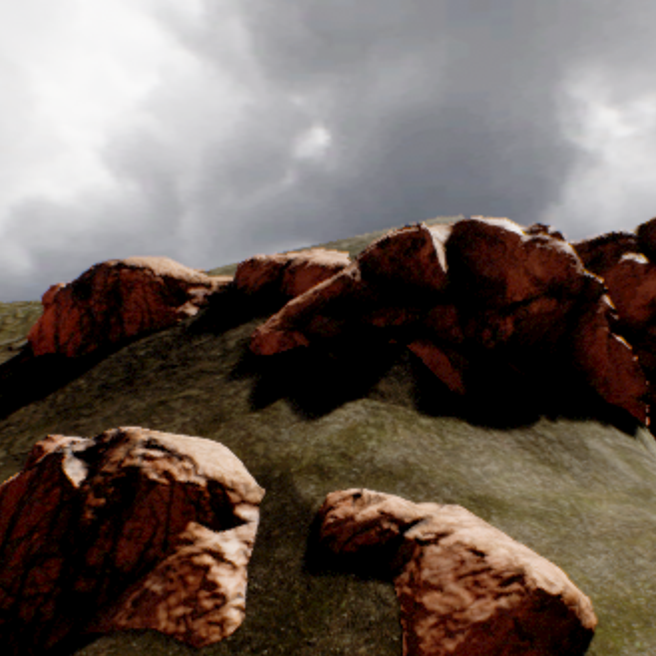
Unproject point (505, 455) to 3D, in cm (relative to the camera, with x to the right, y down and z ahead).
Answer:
(394, 285, 1352)

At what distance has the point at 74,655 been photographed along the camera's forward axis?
32.4 ft

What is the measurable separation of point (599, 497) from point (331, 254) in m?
13.5

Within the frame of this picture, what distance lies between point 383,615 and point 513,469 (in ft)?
17.7

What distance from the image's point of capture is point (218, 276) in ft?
92.0

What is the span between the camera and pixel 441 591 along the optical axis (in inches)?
342

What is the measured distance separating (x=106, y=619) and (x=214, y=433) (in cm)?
524

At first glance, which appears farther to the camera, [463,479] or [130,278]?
[130,278]

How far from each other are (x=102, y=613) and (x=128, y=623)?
23.4 inches

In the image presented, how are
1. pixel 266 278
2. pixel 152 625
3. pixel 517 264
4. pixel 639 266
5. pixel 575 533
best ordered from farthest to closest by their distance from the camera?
pixel 639 266 > pixel 266 278 > pixel 517 264 > pixel 575 533 > pixel 152 625

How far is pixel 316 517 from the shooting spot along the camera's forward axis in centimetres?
1124

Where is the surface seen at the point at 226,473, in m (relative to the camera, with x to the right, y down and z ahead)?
(-1.94, 2.88, 12.32)

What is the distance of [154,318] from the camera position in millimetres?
23817

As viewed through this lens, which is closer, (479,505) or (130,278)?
(479,505)

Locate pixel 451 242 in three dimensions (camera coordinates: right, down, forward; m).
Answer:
(3.83, -2.48, 19.81)

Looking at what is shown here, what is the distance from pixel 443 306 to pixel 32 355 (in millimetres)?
16882

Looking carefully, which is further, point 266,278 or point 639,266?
point 639,266

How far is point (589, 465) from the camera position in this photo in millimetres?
14146

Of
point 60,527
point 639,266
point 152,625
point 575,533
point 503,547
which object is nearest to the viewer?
point 503,547

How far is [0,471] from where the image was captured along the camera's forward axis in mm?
17441

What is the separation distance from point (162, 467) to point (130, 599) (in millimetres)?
2494

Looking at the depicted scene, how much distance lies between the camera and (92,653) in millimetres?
9810

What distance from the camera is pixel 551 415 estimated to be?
15.7m
